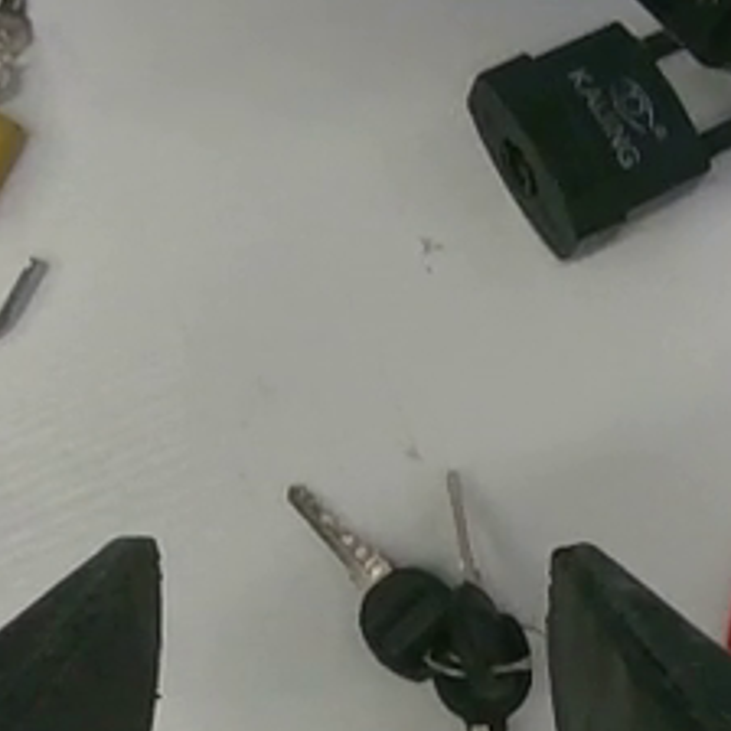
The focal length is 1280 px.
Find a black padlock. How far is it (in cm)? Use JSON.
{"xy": [585, 125], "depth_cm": 35.0}
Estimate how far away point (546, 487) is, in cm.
35.3
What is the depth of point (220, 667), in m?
0.337
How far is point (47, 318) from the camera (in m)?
0.356
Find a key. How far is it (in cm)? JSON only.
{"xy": [403, 611], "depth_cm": 33.2}
